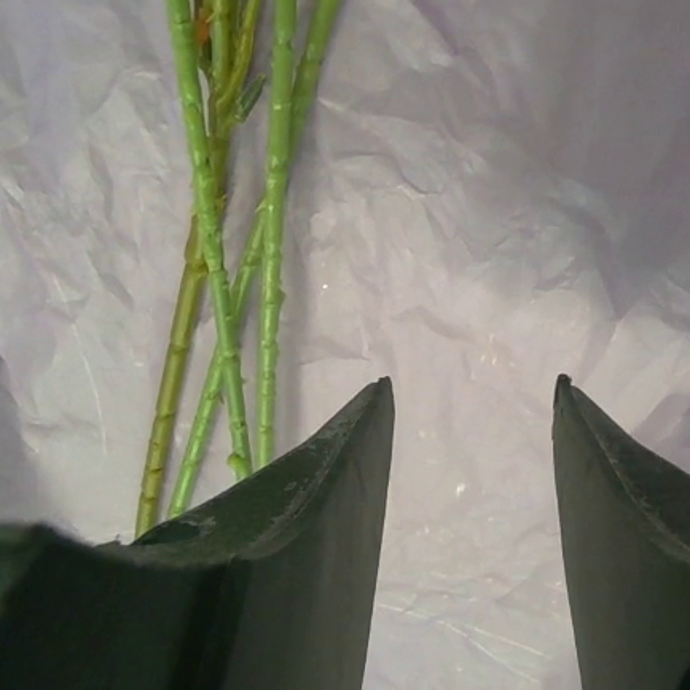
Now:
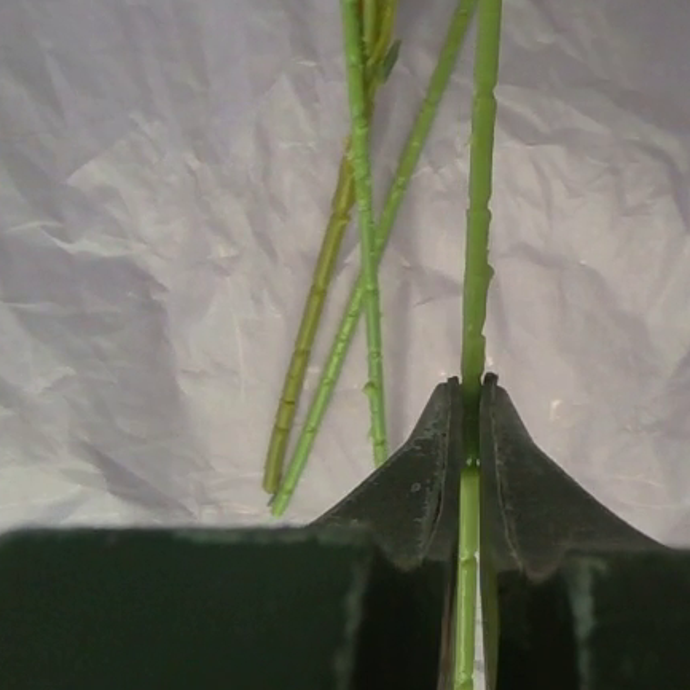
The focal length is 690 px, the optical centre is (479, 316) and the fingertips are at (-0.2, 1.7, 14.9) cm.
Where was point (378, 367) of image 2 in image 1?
[243, 438]
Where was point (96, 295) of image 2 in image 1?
out of view
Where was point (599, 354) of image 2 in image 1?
[513, 442]
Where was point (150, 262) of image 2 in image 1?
out of view
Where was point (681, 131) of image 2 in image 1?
[612, 191]
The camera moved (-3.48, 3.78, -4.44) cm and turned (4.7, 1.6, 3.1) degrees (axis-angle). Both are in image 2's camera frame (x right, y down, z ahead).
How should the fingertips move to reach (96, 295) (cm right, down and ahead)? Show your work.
Match in image 1: out of view, so can't triangulate
Estimated depth: about 23.4 cm
Right of the camera = (x - centre x) * depth / focal length = (96 - 479) * 23.4 / 690 = -13.0 cm
Down from the camera = (y - centre y) * depth / focal length = (295 - 316) * 23.4 / 690 = -0.7 cm
Offset = (right, down, depth) - fingertips = (-13.0, -0.7, 23.4) - (-0.2, 1.7, 14.9) = (-12.8, -2.4, 8.5) cm
Between the fingers? no
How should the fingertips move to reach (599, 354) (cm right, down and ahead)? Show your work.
Match in image 1: (513, 442)
Lens distortion: small
Without the rotation = (513, 442) rotated by (-4.7, -1.6, -3.1) degrees = (503, 500)
Shift in y = 500 - 354 = 146 px
Pixels from centre = 500 - 316 = 184 px
Depth = (focal length * move down - pixels from centre * move ahead) / shift = (690 * 3.78 - 184 * (-4.44)) / 146 = (2608.2 - (-816.96)) / 146 = 3425.16 / 146 = 23.5 cm
Right of the camera = (x - centre x) * depth / focal length = (599 - 479) * 23.5 / 690 = 4.1 cm
Down from the camera = (y - centre y) * depth / focal length = (354 - 316) * 23.5 / 690 = 1.3 cm
Offset = (right, down, depth) - fingertips = (4.1, 1.3, 23.5) - (-0.2, 1.7, 14.9) = (4.3, -0.4, 8.6) cm
Between the fingers? no
